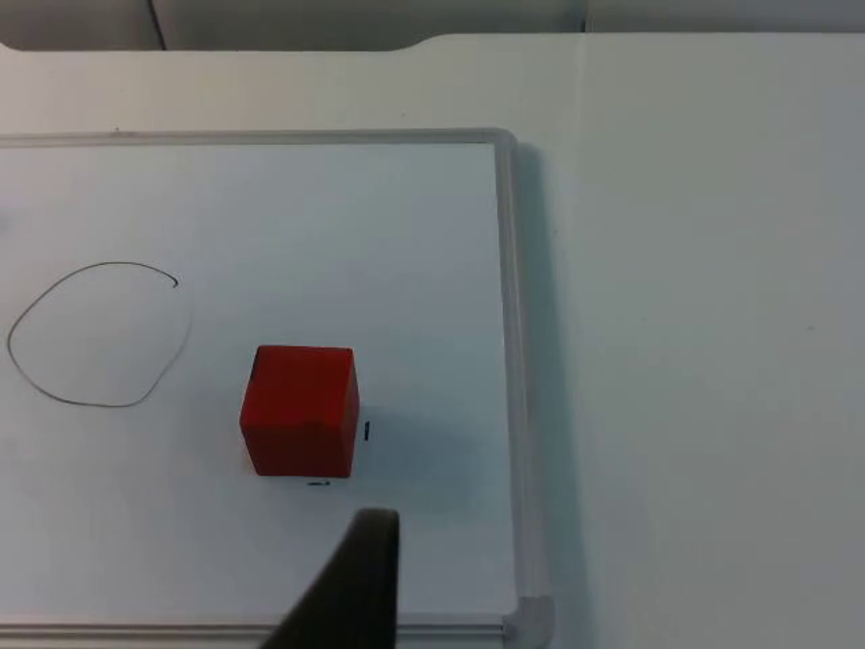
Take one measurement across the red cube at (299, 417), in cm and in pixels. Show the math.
Physical size: about 6.5 cm
Opposite edges: (298, 474), (301, 347)
Apparent size = sqrt((301 - 298)^2 + (474 - 347)^2) = 127 px
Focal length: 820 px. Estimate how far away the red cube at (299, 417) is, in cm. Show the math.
Distance = focal length * physical size / apparent size = 820 * 6.5 / 127 = 42.0 cm
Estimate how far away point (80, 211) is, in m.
0.57
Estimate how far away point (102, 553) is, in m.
0.40
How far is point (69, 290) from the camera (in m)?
0.52
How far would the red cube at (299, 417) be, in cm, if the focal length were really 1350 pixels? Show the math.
Distance = focal length * physical size / apparent size = 1350 * 6.5 / 127 = 69.1 cm
